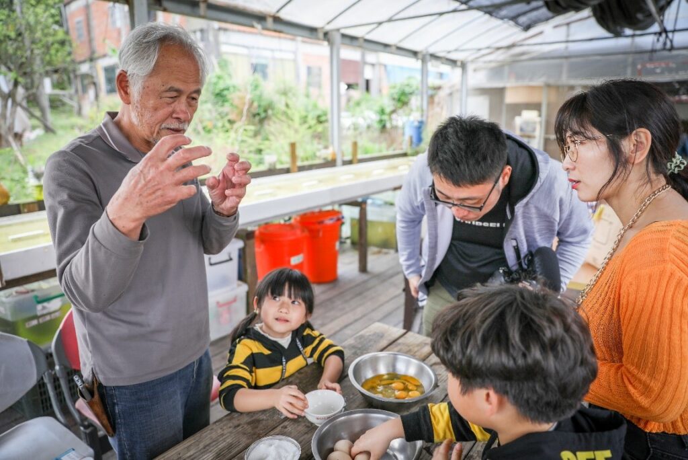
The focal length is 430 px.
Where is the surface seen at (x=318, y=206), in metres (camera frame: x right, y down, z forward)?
(-0.24, -0.23, 4.04)

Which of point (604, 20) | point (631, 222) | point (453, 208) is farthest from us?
point (604, 20)

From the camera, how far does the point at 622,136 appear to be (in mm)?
1105

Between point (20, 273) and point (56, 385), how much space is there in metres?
0.94

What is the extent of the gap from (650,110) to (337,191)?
3.24 m

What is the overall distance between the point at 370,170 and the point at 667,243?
4847 mm

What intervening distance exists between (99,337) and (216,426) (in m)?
0.45

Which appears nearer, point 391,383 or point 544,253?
point 391,383

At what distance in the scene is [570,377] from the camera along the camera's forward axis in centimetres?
86

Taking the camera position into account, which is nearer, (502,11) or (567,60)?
(502,11)

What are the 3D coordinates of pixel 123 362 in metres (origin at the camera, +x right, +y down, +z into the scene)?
(-0.68, 0.41, 1.31)

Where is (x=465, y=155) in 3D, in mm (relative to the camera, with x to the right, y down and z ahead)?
(444, -272, 1559)

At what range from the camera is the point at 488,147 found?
5.18ft

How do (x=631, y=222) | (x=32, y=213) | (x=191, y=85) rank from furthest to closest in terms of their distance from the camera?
(x=32, y=213) > (x=191, y=85) > (x=631, y=222)

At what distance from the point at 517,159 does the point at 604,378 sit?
3.51ft

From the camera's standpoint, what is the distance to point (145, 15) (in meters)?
3.14

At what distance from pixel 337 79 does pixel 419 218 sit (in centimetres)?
335

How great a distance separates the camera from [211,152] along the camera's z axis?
3.62 feet

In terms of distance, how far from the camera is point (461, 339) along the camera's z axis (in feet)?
2.92

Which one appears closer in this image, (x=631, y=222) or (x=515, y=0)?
(x=631, y=222)

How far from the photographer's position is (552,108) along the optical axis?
1000 centimetres

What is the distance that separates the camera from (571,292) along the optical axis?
318cm

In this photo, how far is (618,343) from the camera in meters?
1.11
